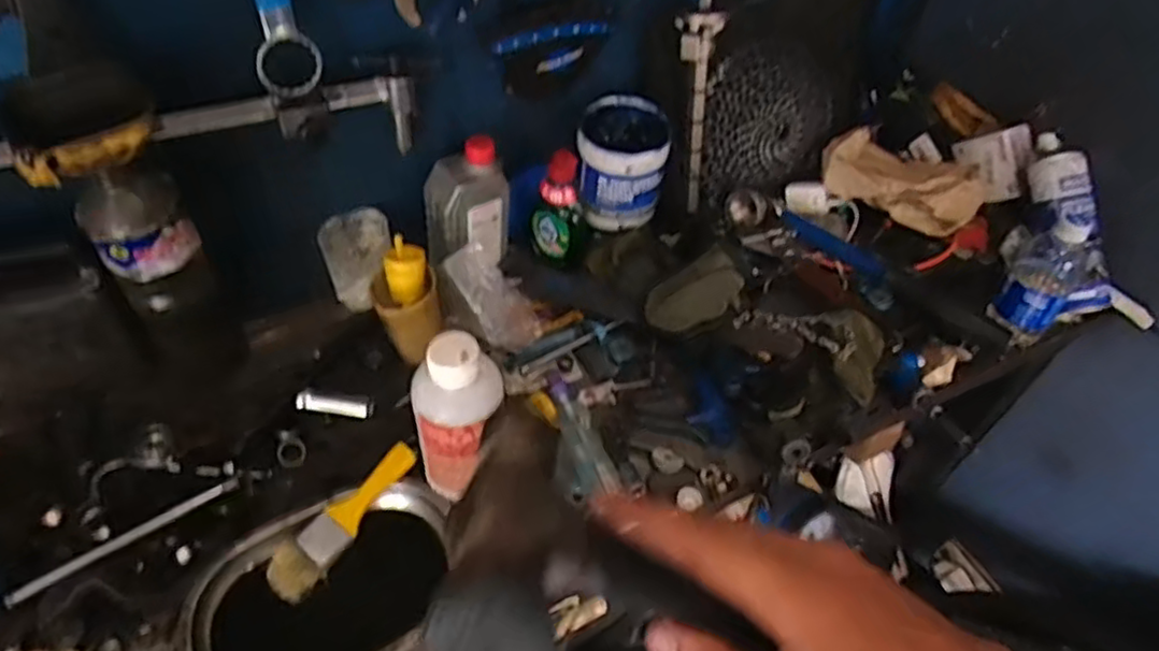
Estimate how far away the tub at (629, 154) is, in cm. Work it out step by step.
Endpoints: (623, 94), (623, 231)
Real size ≈ 15.6 cm
Size in pixels = 231 - 94 = 137 px
Focal length ≈ 720 px
Depth = focal length * real size / size in pixels = 720 * 15.6 / 137 = 82.0 cm
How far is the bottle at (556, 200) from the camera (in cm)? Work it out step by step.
Endpoints: (556, 150), (573, 265)
Real size ≈ 13.2 cm
Size in pixels = sqrt((573 - 556)^2 + (265 - 150)^2) = 116 px
Depth = focal length * real size / size in pixels = 720 * 13.2 / 116 = 81.9 cm
